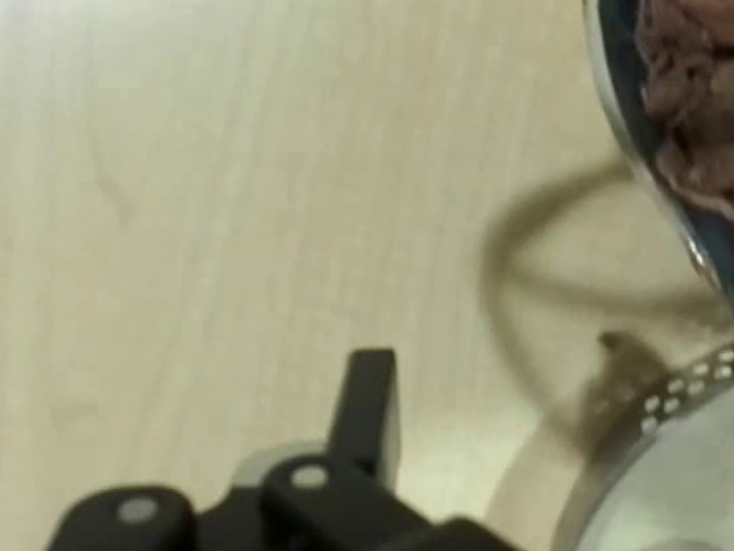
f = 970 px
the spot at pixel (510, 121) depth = 29.4cm
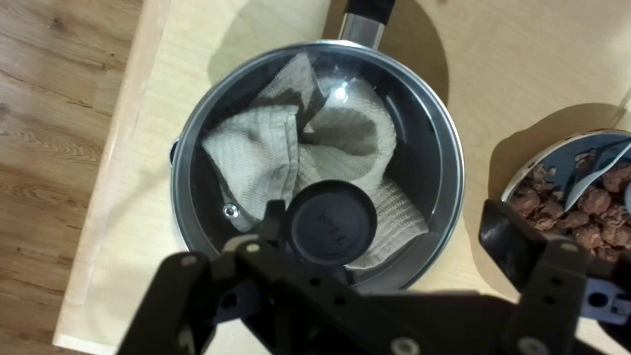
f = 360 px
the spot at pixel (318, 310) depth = 8.2cm
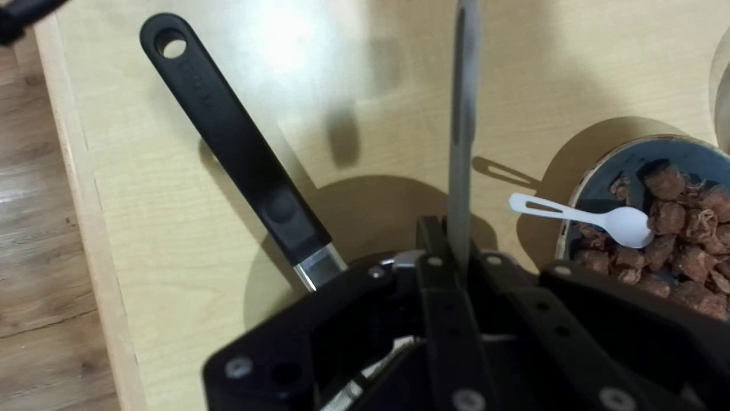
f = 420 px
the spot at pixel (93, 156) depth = 32.4cm
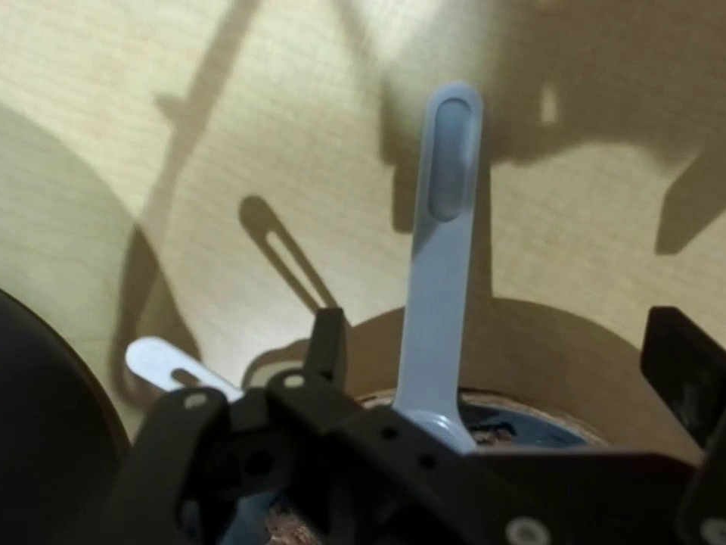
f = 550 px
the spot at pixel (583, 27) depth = 17.6cm
